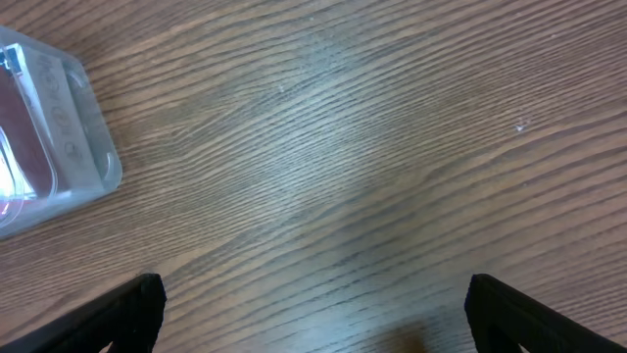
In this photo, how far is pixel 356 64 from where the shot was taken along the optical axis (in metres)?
0.23

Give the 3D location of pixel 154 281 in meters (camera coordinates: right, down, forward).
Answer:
(-0.045, 0.031, 0.092)

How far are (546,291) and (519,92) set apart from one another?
14.2 centimetres

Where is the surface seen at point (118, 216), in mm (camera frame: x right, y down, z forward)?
(-153, 32, 250)

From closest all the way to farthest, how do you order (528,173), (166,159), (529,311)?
1. (529,311)
2. (528,173)
3. (166,159)

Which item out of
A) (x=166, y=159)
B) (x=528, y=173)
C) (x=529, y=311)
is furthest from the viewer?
(x=166, y=159)

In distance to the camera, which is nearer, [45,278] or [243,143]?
[243,143]

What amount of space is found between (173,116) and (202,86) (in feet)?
0.10

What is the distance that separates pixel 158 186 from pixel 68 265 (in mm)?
103

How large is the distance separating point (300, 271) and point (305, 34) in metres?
0.17

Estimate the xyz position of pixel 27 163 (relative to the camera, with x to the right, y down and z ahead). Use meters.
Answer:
(-0.161, -0.007, 0.179)

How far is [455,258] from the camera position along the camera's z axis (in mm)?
228

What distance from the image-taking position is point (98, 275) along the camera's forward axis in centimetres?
25.5

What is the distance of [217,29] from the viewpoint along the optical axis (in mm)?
234

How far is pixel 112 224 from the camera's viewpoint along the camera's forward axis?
25.1 centimetres

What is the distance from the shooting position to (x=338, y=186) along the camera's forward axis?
0.764 feet

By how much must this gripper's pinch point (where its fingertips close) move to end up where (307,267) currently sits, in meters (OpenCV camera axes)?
(-0.002, 0.034, 0.144)

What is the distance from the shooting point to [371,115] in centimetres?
22.8

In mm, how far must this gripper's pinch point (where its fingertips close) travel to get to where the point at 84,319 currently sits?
55

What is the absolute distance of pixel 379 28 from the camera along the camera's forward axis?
223 millimetres

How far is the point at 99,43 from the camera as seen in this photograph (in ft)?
0.80

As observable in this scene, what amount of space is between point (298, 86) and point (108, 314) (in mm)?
190

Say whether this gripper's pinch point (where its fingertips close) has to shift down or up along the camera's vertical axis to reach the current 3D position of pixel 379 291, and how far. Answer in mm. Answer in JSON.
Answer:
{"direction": "down", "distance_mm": 51}

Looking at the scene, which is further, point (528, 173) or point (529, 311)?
point (528, 173)

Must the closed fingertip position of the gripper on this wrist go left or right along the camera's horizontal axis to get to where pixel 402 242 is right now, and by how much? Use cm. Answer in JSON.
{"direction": "right", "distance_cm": 6.7}

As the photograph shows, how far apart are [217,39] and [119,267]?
195 mm

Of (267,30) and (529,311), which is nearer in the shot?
(529,311)
